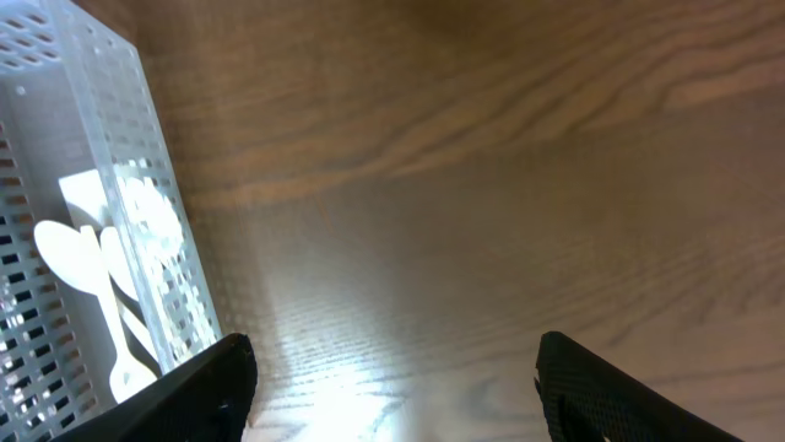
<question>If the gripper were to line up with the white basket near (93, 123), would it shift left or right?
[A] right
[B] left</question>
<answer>[B] left</answer>
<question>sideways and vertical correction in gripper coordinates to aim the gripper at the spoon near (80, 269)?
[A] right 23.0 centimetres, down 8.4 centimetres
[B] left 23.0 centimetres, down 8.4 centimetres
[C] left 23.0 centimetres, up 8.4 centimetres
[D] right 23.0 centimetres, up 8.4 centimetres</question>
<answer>[B] left 23.0 centimetres, down 8.4 centimetres</answer>
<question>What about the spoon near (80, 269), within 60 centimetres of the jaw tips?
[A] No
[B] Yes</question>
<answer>[B] Yes</answer>
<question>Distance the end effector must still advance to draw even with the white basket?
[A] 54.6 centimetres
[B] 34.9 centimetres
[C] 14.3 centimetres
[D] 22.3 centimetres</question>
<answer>[C] 14.3 centimetres</answer>
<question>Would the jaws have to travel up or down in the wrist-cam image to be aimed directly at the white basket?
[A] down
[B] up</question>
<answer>[B] up</answer>
